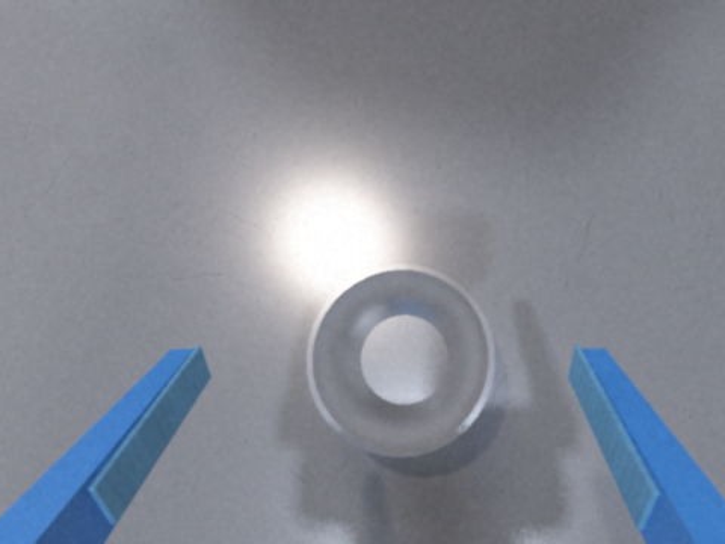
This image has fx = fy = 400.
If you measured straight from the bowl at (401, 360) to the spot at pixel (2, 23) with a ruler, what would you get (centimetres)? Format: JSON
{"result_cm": 40.6}
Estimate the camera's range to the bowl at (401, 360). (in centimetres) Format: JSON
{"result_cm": 21.8}
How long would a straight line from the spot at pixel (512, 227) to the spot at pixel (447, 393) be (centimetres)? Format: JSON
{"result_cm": 10.3}
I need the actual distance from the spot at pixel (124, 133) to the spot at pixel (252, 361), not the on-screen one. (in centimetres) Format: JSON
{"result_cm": 18.8}
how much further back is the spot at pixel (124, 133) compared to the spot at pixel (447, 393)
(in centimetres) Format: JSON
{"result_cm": 9.4}
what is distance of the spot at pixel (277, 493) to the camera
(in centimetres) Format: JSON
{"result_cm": 21.6}
